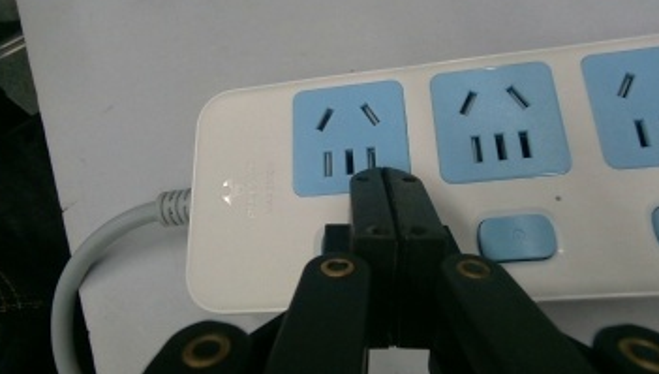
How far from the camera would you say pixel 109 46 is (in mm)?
191

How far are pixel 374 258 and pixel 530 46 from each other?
0.389ft

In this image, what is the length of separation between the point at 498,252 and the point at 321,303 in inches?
2.38

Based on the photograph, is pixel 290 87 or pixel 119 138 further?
pixel 119 138

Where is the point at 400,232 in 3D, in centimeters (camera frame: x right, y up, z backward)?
(1.3, -0.8, -7.3)

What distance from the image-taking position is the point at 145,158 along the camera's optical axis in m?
0.169

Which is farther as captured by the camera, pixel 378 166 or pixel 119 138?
pixel 119 138

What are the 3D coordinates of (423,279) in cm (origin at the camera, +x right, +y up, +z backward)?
(1.7, -1.6, -7.3)

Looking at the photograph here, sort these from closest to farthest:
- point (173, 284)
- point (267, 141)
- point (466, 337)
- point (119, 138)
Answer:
point (466, 337) < point (267, 141) < point (173, 284) < point (119, 138)

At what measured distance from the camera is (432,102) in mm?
118

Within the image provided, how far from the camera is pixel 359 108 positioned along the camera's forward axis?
122mm

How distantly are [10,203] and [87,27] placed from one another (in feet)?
0.594

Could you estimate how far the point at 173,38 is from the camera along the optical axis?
184 millimetres

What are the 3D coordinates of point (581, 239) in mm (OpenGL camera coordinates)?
(63, -13, -100)

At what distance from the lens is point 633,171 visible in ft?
0.334

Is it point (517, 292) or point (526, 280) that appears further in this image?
point (526, 280)

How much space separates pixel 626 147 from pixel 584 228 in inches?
0.97

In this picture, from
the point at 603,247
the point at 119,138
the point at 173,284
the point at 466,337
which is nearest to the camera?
the point at 466,337

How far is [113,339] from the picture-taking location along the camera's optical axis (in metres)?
0.151

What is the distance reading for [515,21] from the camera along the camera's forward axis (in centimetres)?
15.1

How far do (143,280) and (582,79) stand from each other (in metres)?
0.160

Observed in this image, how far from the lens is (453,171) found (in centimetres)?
11.1

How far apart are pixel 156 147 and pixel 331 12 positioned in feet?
0.303
